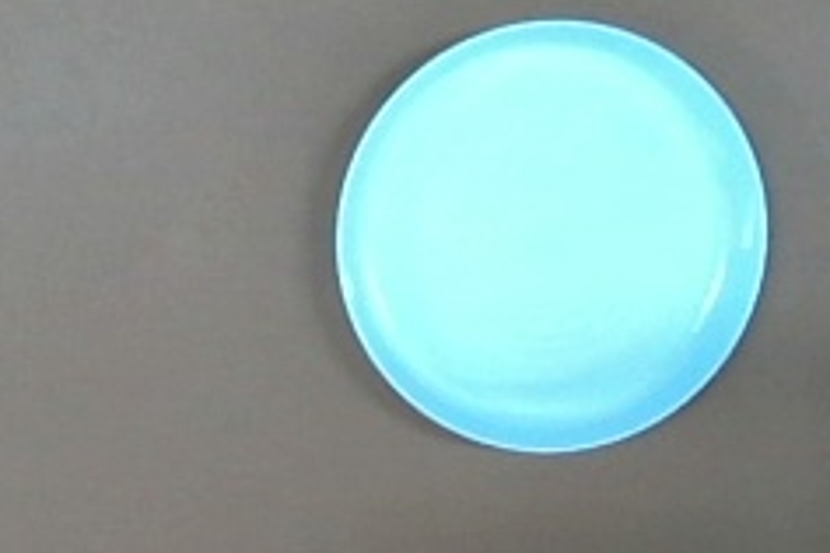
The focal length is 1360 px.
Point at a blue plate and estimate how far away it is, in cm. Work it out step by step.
Position in the image: (548, 222)
Edge pixels: (337, 236), (765, 236)
Apparent span = 765 − 337 = 428 px
Physical span ≈ 18.5 cm
Depth = focal length × physical span / apparent span = 1360 × 18.5 / 428 = 58.8 cm
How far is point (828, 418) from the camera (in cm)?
61.5
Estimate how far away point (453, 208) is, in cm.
59.8
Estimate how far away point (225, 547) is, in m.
0.626
